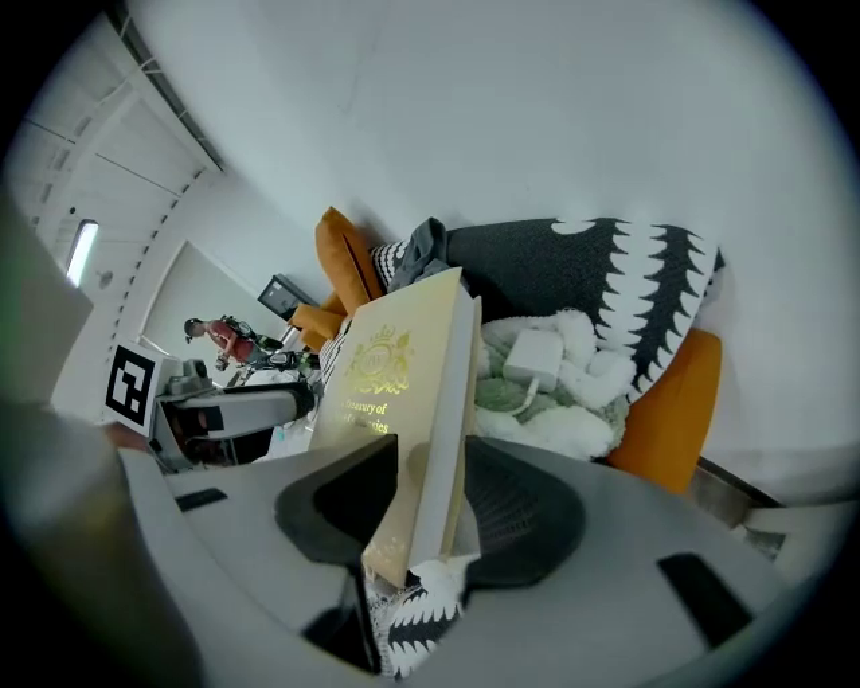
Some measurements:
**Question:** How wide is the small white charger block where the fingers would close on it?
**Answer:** About 4.6 cm

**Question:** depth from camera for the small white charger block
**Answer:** About 17.8 cm

